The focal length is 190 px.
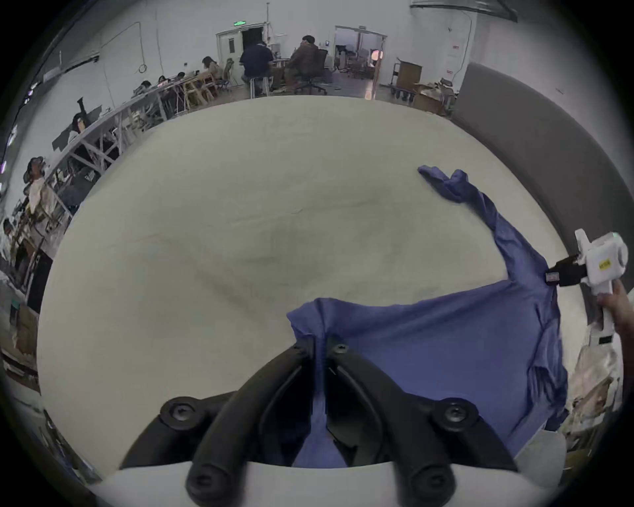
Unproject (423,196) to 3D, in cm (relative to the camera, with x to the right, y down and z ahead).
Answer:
(20.7, -11.4, 32.1)

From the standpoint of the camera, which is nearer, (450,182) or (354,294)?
(354,294)

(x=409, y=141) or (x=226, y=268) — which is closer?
(x=226, y=268)

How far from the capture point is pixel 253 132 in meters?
0.449

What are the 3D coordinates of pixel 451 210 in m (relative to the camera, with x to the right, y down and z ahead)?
(0.269, -0.088, 0.308)

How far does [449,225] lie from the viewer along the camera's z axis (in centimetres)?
28.4

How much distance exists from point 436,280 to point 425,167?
30.0cm

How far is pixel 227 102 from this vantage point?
2.650 meters

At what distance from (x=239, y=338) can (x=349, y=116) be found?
0.737 meters

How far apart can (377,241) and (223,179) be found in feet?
0.999

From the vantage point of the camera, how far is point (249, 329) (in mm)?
184

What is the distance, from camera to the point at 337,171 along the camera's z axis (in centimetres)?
34.2

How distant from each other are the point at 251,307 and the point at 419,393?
0.663ft

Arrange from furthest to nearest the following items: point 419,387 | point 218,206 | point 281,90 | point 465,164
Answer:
point 281,90
point 465,164
point 218,206
point 419,387

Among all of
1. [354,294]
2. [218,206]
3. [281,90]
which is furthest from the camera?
[281,90]

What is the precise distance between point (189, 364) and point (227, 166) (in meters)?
0.370

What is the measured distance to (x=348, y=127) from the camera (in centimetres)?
48.8

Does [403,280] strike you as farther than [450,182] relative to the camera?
No

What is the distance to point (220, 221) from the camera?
262mm

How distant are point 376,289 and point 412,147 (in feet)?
1.559

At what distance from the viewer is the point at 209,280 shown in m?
0.211

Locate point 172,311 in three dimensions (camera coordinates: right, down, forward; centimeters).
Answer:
(-18.1, 7.2, 18.4)

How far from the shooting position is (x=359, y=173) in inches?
13.48
